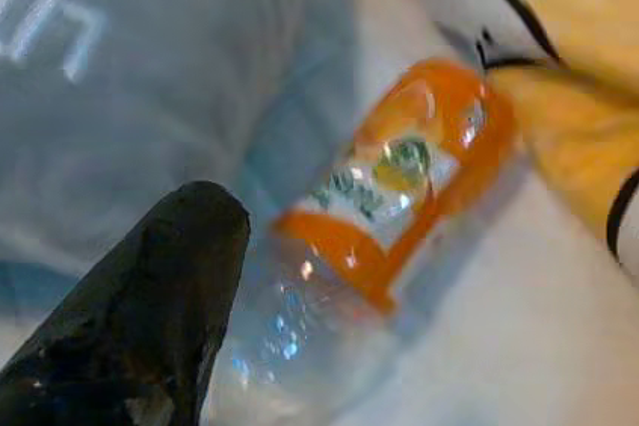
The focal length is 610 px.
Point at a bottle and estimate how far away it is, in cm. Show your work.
Pixel: (308, 340)
Edge pixels: (272, 227), (397, 301)
Span in pixels = √((397 − 272)² + (301 − 227)²) = 145 px
Real span ≈ 4.9 cm
Distance = focal length × real span / span in pixels = 610 × 4.9 / 145 = 20.6 cm
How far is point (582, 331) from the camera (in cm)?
22.1
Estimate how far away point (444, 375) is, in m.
0.218
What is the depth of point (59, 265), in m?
0.156
